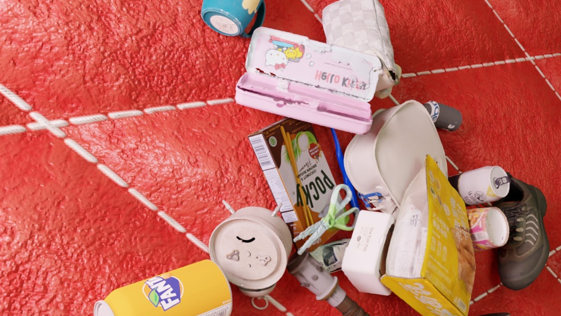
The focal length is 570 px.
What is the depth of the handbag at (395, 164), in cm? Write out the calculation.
Edge pixels: (350, 182), (436, 128)
True size ≈ 17.1 cm
Size in the image = √((436 - 350)² + (182 - 128)²) = 102 px
Depth = focal length · true size / size in the image = 570 · 17.1 / 102 = 95.6 cm
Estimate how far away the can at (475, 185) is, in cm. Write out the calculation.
Edge pixels: (458, 192), (509, 178)
True size ≈ 9.8 cm
Size in the image = √((509 - 458)² + (192 - 178)²) = 53 px
Depth = focal length · true size / size in the image = 570 · 9.8 / 53 = 105.4 cm
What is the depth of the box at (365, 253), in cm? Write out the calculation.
Edge pixels: (369, 210), (365, 292)
True size ≈ 12.5 cm
Size in the image = √((369 - 365)² + (292 - 210)²) = 82 px
Depth = focal length · true size / size in the image = 570 · 12.5 / 82 = 86.9 cm
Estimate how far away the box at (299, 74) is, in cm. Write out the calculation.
Edge pixels: (245, 62), (374, 94)
True size ≈ 19.7 cm
Size in the image = √((374 - 245)² + (94 - 62)²) = 133 px
Depth = focal length · true size / size in the image = 570 · 19.7 / 133 = 84.4 cm
